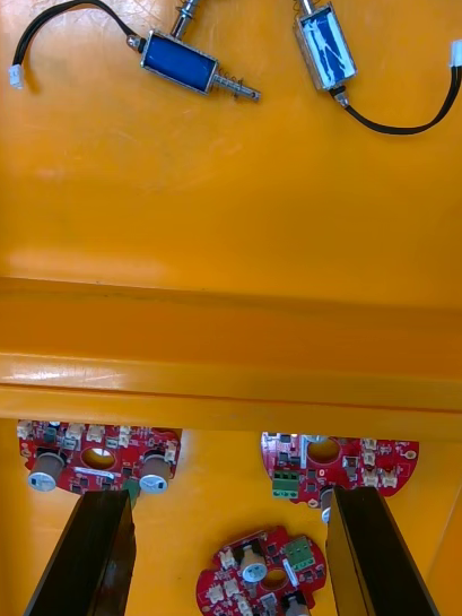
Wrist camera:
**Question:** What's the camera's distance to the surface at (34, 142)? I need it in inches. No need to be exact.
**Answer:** 8

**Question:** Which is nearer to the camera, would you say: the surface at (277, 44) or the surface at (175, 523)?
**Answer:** surface at (277, 44)

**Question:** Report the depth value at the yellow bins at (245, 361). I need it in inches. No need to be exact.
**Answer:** 7

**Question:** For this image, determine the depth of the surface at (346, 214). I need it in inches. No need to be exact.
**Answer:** 9

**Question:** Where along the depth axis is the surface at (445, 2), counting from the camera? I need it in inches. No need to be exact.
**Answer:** 7

